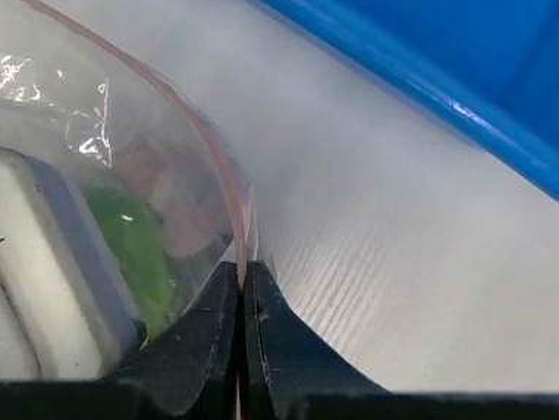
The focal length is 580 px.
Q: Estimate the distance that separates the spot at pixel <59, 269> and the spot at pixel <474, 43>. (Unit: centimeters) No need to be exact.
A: 34 cm
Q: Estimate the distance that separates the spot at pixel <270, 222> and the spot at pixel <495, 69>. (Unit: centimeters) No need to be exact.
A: 17 cm
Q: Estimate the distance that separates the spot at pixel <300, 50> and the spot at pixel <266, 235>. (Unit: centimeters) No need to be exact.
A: 12 cm
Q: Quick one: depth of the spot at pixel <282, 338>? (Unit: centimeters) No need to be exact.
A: 10 cm
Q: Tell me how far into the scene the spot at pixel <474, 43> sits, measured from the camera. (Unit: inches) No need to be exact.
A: 14 in
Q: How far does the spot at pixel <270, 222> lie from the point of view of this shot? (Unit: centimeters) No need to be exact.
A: 36 cm
